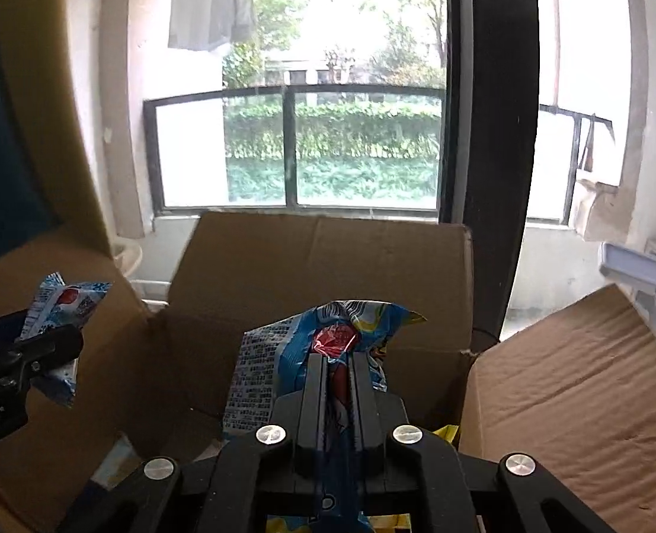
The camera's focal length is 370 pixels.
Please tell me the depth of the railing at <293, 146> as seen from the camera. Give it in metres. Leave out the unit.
1.642
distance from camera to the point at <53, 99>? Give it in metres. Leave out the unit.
0.203
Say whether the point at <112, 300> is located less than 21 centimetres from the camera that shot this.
No.
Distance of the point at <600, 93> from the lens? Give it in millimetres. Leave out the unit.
1371
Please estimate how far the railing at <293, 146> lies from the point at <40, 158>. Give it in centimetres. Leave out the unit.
150.2
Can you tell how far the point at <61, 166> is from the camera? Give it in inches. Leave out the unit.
9.1
